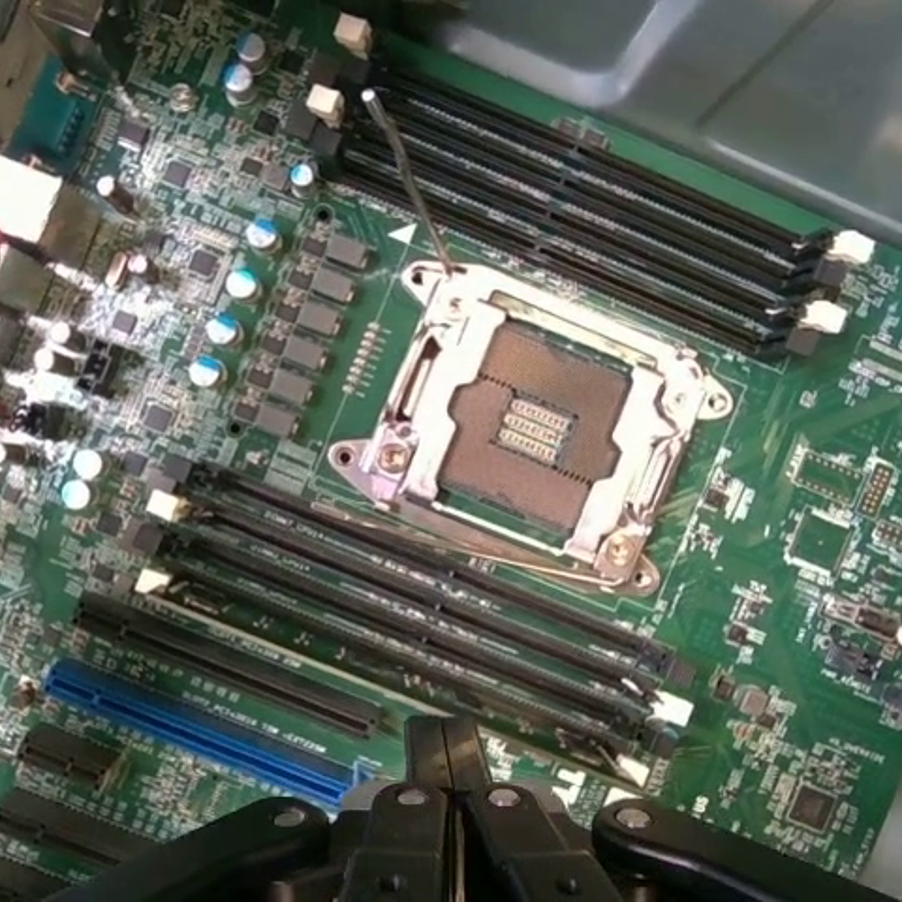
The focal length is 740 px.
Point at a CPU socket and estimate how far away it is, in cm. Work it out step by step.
Position in the image: (527, 429)
Opposite edges: (396, 377), (667, 489)
Size in pixels = sqrt((667 - 396)^2 + (489 - 377)^2) = 293 px
Actual size ≈ 8.4 cm
Depth = focal length * actual size / size in pixels = 740 * 8.4 / 293 = 21.2 cm
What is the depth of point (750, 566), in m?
0.22
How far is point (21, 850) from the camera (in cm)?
21.4
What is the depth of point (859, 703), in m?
0.22
